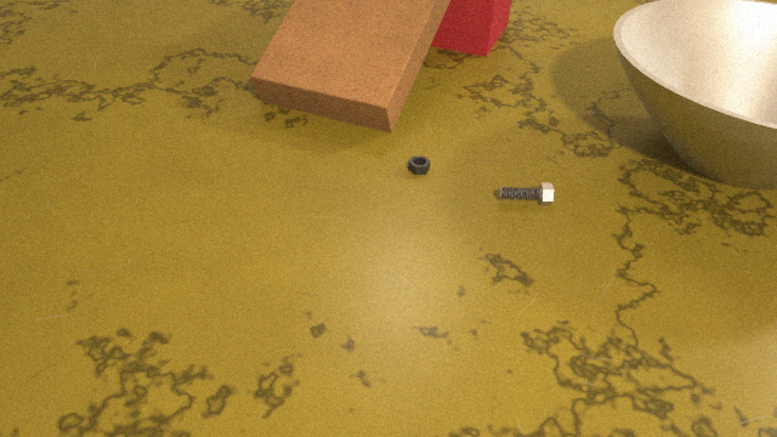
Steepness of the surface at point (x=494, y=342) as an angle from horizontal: 0°
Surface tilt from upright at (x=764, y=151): 36°
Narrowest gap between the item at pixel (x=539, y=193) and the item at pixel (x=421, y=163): 4 centimeters
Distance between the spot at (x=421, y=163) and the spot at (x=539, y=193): 6 centimeters
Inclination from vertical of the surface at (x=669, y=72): 42°
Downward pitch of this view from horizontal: 40°
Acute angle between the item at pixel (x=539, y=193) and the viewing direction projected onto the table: 89°
